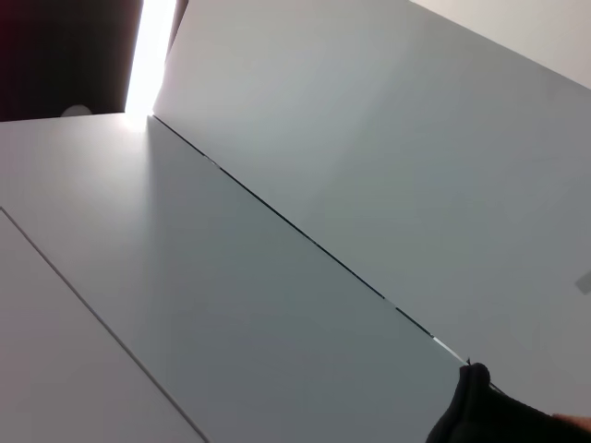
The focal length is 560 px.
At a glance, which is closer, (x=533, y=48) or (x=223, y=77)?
(x=533, y=48)

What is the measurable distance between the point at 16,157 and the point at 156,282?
0.912 feet

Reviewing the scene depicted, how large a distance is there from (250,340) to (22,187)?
0.335 meters

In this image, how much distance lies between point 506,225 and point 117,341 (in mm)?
455

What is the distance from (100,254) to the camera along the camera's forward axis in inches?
24.69

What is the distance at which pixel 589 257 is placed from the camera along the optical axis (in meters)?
0.628

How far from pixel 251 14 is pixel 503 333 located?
1.853 feet

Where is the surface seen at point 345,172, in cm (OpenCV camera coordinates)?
(7.9, -7.3, 78.6)

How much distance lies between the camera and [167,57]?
954 mm

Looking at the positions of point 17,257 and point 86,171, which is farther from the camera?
point 86,171

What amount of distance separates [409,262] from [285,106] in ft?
0.948

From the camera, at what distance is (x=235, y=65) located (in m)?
0.869

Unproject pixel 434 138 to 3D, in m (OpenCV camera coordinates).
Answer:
(0.181, -0.107, 0.706)

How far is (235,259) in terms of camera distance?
71.9 cm

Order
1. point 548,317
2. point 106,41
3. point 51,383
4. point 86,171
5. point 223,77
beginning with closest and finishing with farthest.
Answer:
point 51,383
point 548,317
point 86,171
point 223,77
point 106,41

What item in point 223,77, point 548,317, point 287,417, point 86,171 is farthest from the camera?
point 223,77

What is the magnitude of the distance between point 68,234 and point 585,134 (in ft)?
1.892

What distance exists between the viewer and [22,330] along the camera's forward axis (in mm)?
503

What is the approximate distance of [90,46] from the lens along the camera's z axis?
1864 mm

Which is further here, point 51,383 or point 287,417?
point 287,417

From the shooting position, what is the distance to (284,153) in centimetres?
84.2

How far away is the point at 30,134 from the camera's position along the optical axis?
2.593 feet

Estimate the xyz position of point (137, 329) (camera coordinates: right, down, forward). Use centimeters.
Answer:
(-14.8, 10.4, 55.1)
